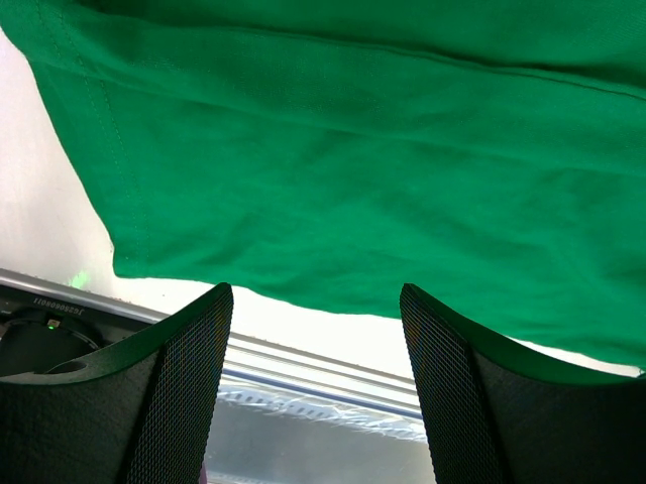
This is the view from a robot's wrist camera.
> I want the depth gap: how far behind the spot at (211,94) is the spot at (295,383), in cm? Reply in plain English.
Depth difference is 21.3 cm.
> I want the depth gap: how far behind the spot at (139,425) is the spot at (234,444), in cm? Reply in plain English.
Depth difference is 44.8 cm.
> I want the depth gap: how far behind the spot at (244,143) is the spot at (140,313), in cm? Reply in plain English.
Depth difference is 11.9 cm.
> How far does the spot at (574,348) lie from the point of view of this shot, in cm? Reply in plain English.
Somewhere near 28.3 cm.
> I want to know how far the spot at (140,313) is from the spot at (244,143). Answer in cm. Reply in plain English.
The distance is about 18.5 cm.
